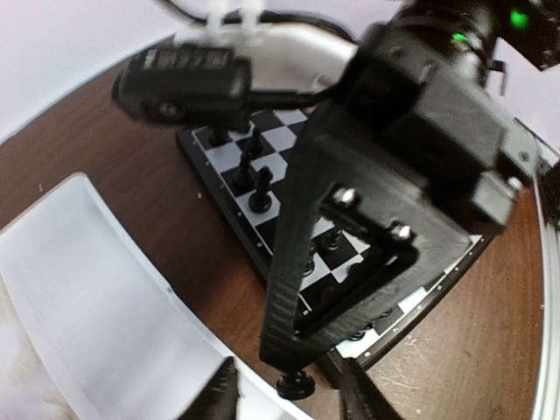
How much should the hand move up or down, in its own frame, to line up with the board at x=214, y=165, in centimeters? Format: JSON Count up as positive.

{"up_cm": 2.3}

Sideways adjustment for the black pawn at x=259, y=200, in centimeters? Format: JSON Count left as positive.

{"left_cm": 2.6}

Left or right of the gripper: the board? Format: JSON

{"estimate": "left"}

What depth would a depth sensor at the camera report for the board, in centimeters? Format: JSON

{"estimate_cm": 26.2}

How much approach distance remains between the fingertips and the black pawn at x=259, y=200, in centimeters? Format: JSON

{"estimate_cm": 15.9}

